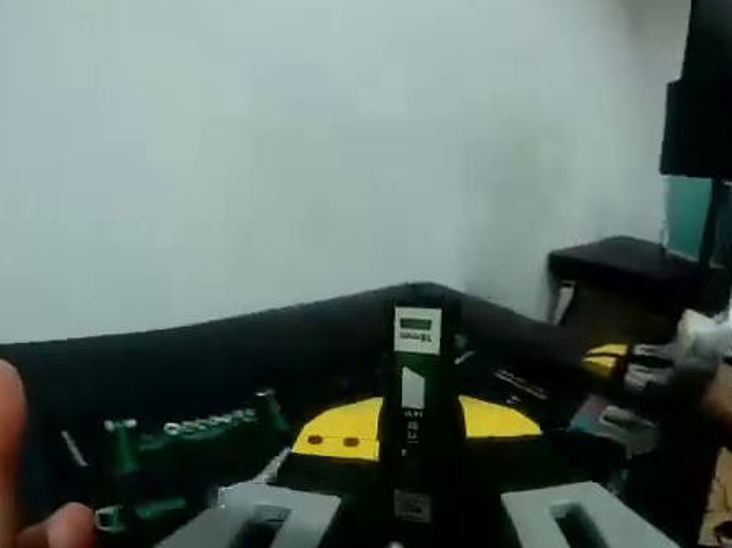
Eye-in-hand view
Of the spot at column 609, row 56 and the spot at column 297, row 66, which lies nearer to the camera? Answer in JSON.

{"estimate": "spot at column 297, row 66"}

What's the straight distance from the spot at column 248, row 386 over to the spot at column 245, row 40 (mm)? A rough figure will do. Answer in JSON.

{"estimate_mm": 496}

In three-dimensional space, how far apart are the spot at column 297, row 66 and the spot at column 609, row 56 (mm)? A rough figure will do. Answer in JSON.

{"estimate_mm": 1453}

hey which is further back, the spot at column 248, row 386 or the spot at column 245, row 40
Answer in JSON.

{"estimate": "spot at column 245, row 40"}

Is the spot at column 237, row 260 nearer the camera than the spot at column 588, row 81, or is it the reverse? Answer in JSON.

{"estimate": "spot at column 237, row 260"}

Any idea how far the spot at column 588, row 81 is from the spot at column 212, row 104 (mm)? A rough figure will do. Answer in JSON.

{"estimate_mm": 1309}

